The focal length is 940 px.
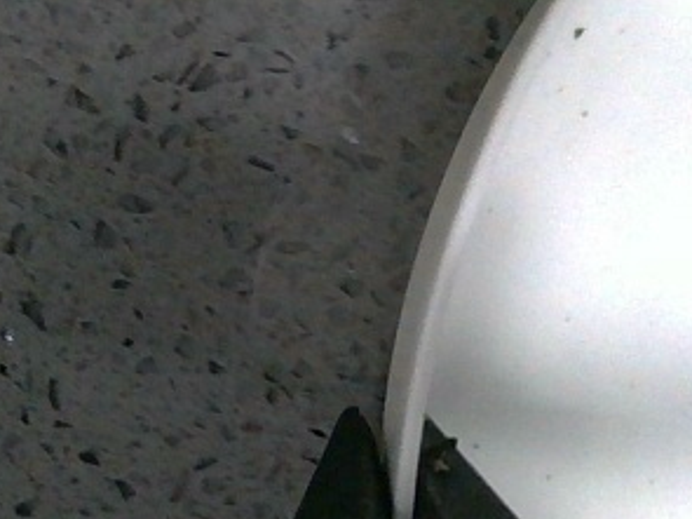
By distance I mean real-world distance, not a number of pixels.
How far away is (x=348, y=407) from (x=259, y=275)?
1.9 cm

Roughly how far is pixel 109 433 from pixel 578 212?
0.057m

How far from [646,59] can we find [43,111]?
0.217 feet

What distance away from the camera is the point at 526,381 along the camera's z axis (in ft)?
0.352

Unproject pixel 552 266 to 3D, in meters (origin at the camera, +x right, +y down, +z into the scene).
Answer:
(0.023, 0.001, 0.106)

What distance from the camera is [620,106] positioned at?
10.7cm

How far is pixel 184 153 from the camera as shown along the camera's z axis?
0.320 ft

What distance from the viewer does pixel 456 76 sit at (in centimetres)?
10.9

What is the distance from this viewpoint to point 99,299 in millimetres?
96

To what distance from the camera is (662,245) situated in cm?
11.2

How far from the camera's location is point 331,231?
105 millimetres

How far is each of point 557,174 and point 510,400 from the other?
0.026m

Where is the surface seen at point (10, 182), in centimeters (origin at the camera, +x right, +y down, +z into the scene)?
(-3.3, -0.8, 9.1)

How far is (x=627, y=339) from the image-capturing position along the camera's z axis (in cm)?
11.2

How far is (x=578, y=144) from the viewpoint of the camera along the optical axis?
105mm

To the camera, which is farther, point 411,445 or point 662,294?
point 662,294

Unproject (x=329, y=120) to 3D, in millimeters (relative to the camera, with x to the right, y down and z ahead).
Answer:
(-2, -15, 103)

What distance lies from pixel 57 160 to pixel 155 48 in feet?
0.050
